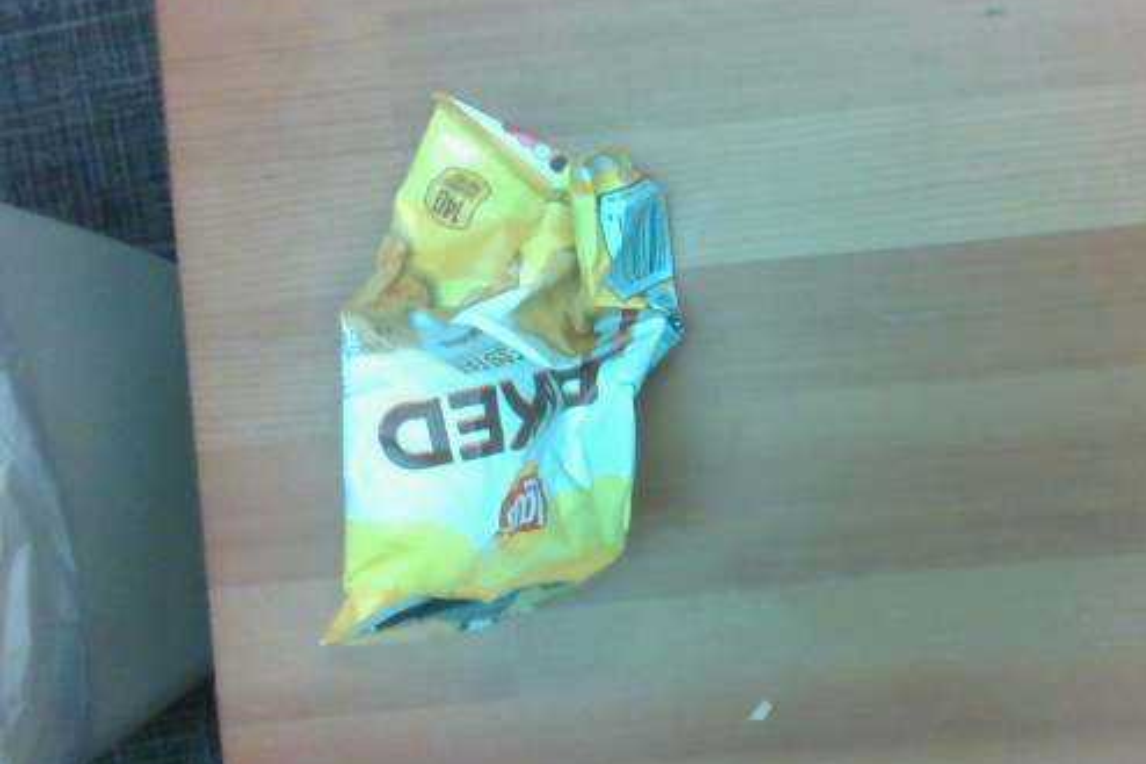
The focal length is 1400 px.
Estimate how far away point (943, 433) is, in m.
0.429
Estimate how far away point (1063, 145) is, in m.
0.426
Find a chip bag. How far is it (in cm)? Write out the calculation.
Pixel: (513, 316)
Edge pixels: (426, 635), (558, 148)
Size in the image = sqrt((558 - 426)**2 + (635 - 148)**2) = 505 px
Physical size ~ 14.7 cm
Distance = focal length * physical size / size in the image = 1400 * 14.7 / 505 = 40.8 cm
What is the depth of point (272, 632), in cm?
43.3
